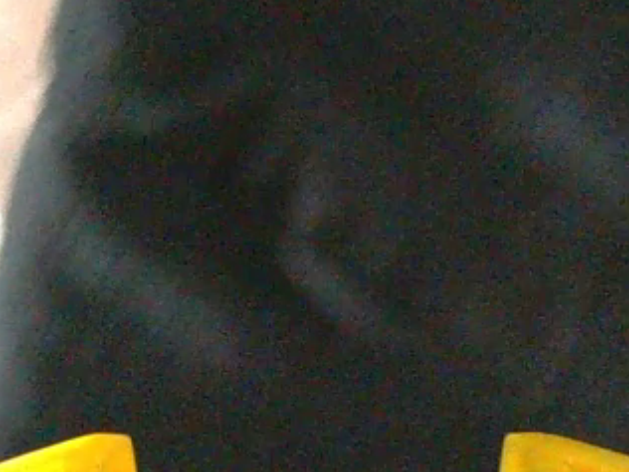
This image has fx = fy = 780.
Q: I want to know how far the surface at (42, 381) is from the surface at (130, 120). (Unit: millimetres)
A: Best guess: 62 mm.
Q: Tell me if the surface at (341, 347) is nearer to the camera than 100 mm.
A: No
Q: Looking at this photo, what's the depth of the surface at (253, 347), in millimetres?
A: Around 183 mm.
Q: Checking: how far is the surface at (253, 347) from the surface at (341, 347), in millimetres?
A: My estimate is 21 mm.
